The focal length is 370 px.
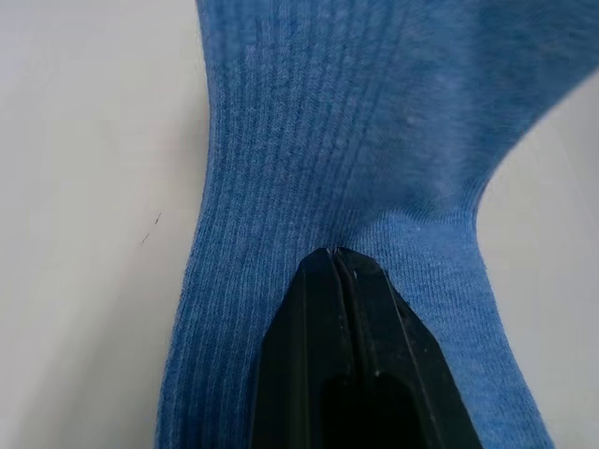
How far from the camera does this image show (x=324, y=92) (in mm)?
77

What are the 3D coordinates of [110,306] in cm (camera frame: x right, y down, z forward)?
(-5.4, 2.4, 10.2)

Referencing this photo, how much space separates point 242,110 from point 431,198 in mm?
56

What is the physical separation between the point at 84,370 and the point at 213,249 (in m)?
0.047

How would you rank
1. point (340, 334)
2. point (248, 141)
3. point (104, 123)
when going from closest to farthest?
point (340, 334) < point (248, 141) < point (104, 123)

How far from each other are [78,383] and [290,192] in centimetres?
7.3

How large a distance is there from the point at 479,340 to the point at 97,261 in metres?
0.109

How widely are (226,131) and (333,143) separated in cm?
2.5

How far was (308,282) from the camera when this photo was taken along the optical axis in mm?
73

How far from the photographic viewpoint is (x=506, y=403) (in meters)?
0.085

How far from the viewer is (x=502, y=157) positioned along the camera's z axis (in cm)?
10.1

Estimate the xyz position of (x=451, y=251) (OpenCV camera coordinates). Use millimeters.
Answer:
(41, 8, 101)

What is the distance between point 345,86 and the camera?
76mm

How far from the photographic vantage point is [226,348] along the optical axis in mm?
80

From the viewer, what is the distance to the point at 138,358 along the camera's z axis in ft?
0.307

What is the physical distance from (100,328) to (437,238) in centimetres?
9.6

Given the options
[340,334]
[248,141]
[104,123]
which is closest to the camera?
[340,334]

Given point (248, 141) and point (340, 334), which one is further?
point (248, 141)

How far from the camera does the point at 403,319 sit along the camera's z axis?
66 mm

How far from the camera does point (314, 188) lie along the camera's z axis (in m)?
0.094

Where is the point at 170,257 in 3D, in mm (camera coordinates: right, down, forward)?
(-39, 11, 109)

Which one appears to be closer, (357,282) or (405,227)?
(357,282)

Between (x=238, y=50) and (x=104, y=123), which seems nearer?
(x=238, y=50)
